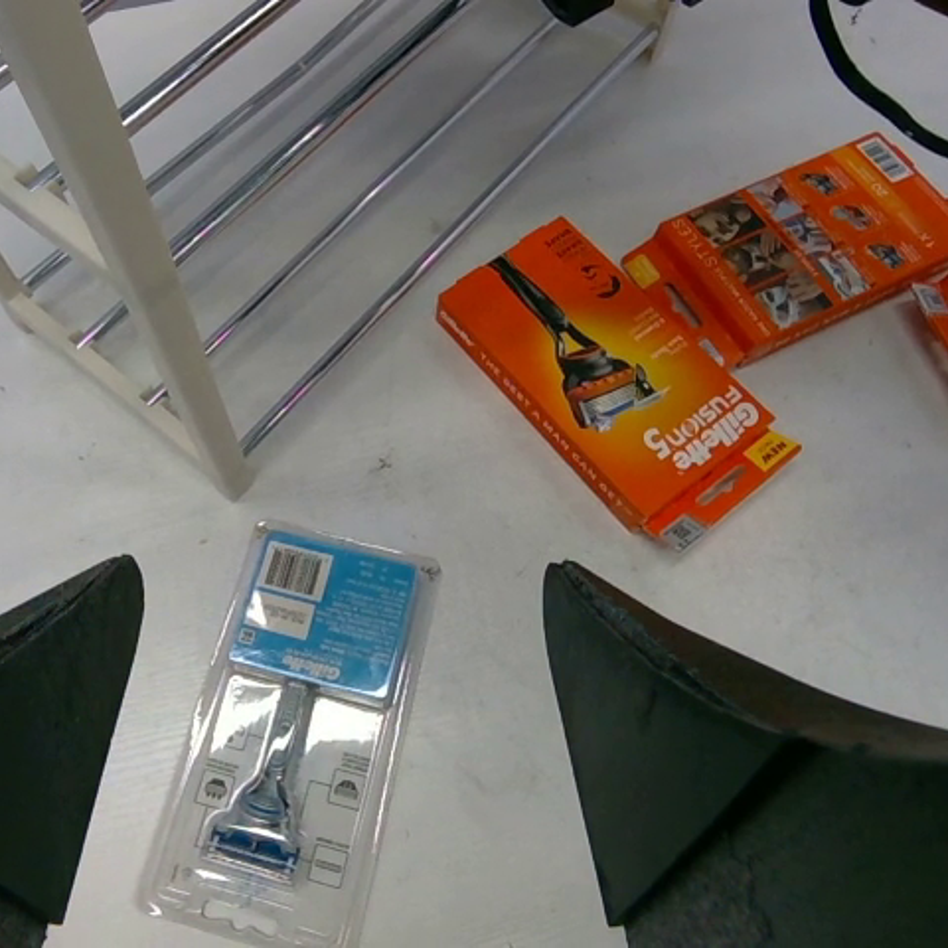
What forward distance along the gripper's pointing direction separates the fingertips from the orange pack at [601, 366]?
Approx. 245mm.
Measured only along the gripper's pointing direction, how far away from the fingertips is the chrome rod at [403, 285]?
Approx. 316mm.
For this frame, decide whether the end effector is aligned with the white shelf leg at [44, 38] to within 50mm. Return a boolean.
False
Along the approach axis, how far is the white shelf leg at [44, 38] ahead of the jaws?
Approx. 100mm.
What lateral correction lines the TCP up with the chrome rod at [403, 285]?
20mm right.
